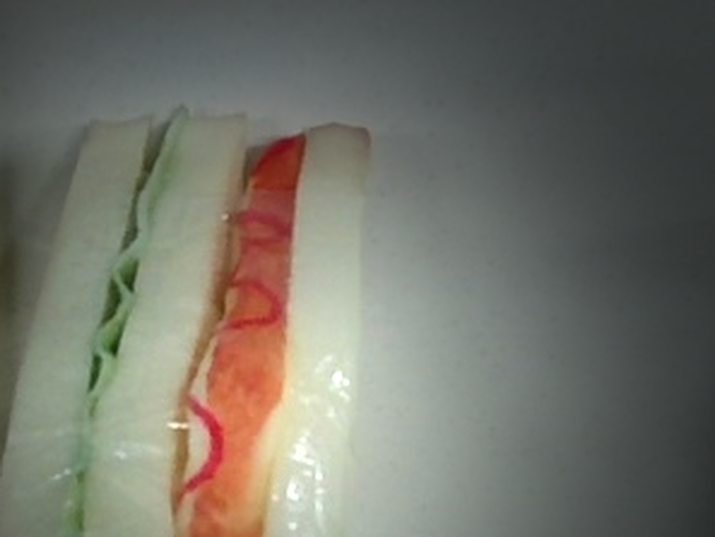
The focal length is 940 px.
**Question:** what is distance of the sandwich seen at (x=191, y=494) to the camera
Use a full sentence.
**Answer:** The sandwich seen at (x=191, y=494) lies at roughly 11.2 cm from the camera.

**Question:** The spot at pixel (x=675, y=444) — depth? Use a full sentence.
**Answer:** From where the picture was taken, the spot at pixel (x=675, y=444) is about 20.5 cm away.

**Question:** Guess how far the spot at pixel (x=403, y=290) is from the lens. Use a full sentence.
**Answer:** The camera's distance to the spot at pixel (x=403, y=290) comes out to 19.0 cm.

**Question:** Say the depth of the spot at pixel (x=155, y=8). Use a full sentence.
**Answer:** Looking through the camera, the spot at pixel (x=155, y=8) is about 17.4 cm away.

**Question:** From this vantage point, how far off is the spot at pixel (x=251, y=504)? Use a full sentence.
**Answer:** The camera depth at the spot at pixel (x=251, y=504) is 11.3 cm.

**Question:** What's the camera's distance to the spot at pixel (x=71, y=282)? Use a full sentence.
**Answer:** The camera is separated from the spot at pixel (x=71, y=282) by 13.9 cm.

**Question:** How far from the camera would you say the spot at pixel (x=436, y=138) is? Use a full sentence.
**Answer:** Relative to the camera, the spot at pixel (x=436, y=138) sits at a depth of 18.6 cm.

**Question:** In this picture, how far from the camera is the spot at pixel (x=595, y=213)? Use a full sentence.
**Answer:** The camera's distance to the spot at pixel (x=595, y=213) comes out to 19.4 cm.

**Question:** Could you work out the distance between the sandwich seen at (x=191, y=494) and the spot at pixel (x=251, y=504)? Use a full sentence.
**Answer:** The 3D distance between the sandwich seen at (x=191, y=494) and the spot at pixel (x=251, y=504) comes to 0.7 cm.

